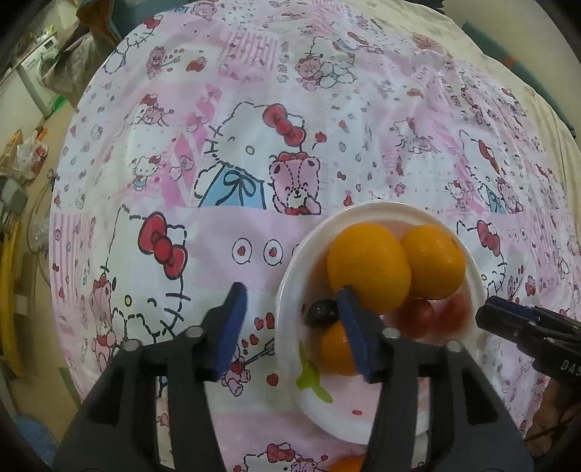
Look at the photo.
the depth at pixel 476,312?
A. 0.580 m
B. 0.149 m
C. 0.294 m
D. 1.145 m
B

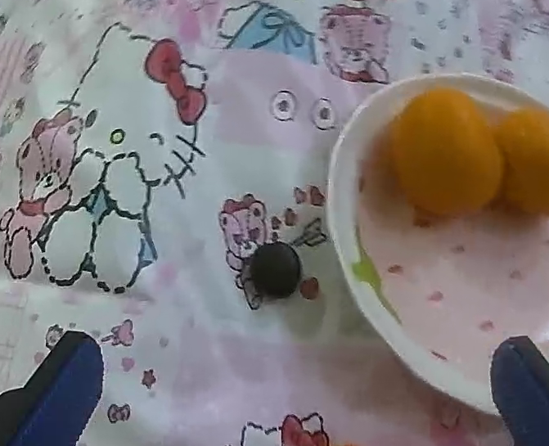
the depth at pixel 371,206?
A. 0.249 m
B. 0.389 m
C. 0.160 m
A

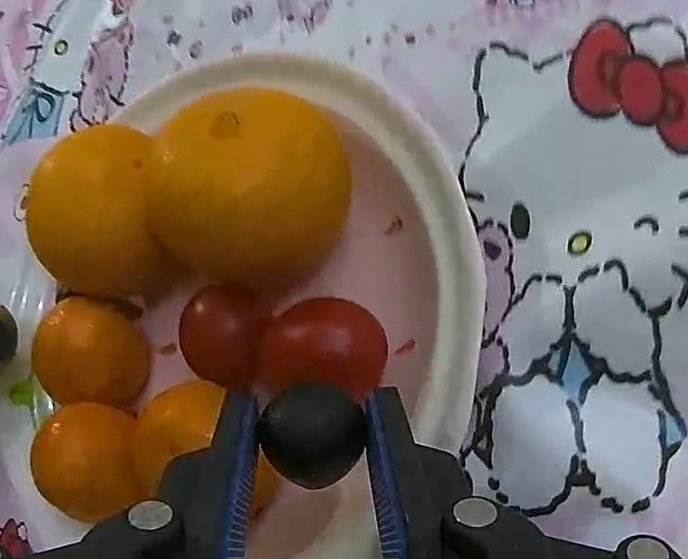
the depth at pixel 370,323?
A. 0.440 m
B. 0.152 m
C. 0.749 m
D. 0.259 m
B

